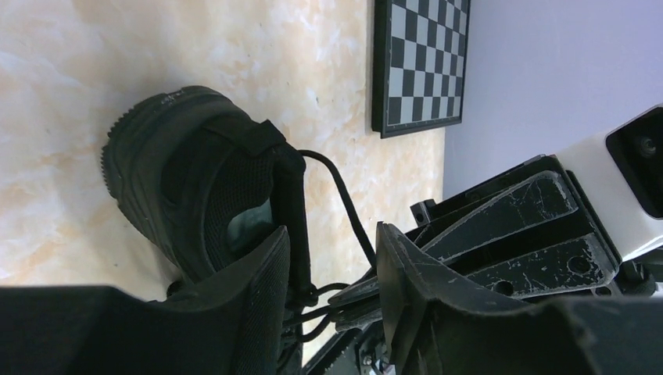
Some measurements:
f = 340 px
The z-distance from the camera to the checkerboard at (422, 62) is 48.6 centimetres.
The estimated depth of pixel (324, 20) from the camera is 33.8 centimetres.
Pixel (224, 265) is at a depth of 17.9 centimetres.
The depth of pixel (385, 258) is 11.7 centimetres.
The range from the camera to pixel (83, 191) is 19.6 centimetres.
